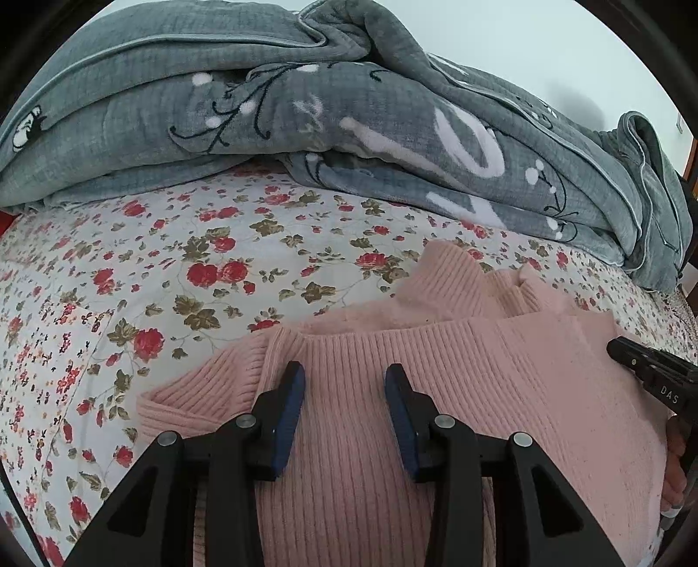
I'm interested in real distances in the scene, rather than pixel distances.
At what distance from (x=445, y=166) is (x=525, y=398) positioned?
21.2 centimetres

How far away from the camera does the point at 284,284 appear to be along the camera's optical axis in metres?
0.167

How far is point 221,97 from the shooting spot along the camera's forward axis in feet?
0.556

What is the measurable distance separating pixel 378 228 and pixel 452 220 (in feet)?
0.292

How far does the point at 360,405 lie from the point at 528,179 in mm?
295

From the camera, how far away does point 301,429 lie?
97 millimetres

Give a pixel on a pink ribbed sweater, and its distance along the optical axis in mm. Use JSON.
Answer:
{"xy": [480, 374], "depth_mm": 116}

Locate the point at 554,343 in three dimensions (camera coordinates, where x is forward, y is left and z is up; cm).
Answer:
(13.3, -13.5, -2.6)

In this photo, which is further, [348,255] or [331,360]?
[348,255]

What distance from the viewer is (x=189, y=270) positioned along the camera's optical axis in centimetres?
16.0

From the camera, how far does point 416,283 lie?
0.525ft

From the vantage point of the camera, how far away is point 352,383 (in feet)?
0.374

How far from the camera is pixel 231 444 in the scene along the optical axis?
0.208 feet

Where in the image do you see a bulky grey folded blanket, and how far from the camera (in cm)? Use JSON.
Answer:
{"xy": [305, 109], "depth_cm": 18.1}

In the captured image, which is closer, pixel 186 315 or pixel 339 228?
pixel 186 315

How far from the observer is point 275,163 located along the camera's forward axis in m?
0.275

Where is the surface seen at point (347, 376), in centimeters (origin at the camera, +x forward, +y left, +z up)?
(11.6, -0.1, -3.3)

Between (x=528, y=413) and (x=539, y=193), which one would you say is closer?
(x=528, y=413)

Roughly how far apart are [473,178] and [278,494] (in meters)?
0.290

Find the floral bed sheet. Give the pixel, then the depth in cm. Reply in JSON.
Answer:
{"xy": [174, 271], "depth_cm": 15.7}
